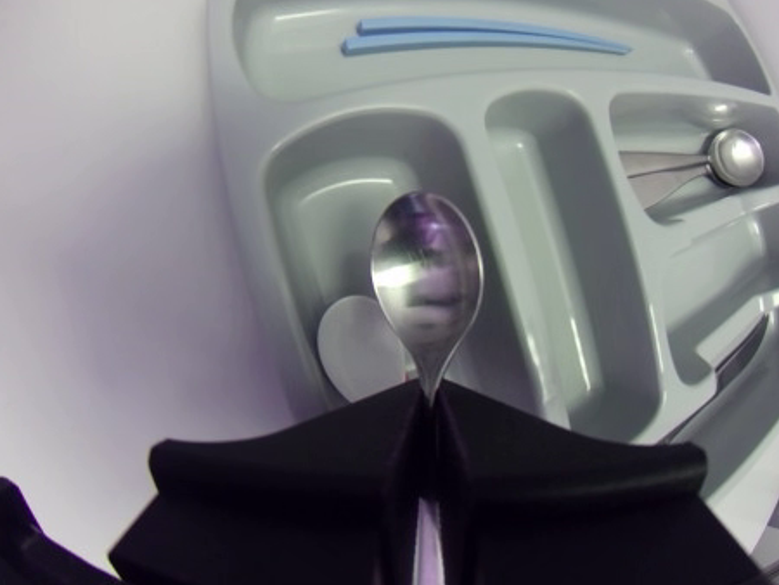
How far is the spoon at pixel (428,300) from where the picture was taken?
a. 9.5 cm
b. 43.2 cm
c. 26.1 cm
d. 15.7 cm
a. 9.5 cm
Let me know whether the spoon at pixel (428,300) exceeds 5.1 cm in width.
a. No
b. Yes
a. No
